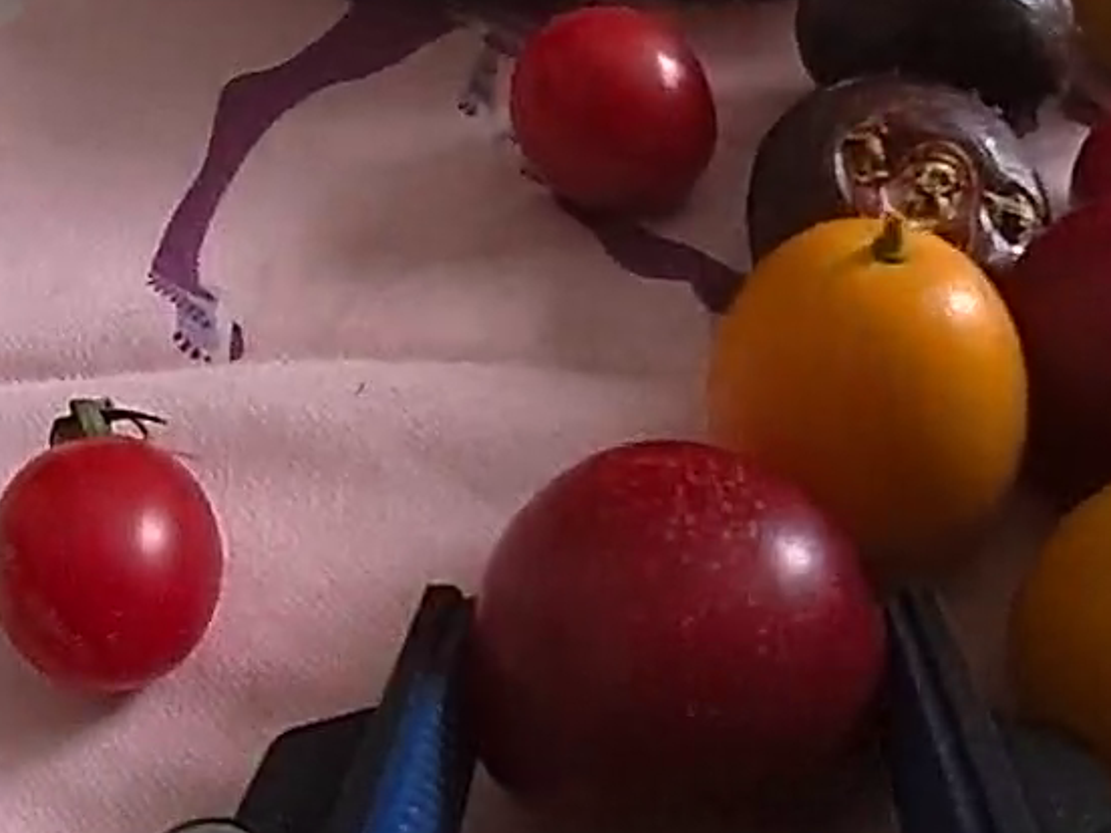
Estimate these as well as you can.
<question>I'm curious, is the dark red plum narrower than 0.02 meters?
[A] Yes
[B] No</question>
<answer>B</answer>
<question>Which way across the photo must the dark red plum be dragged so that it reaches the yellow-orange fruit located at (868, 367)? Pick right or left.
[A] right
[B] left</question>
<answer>A</answer>
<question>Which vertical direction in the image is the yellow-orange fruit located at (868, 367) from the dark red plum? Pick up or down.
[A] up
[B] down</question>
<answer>A</answer>
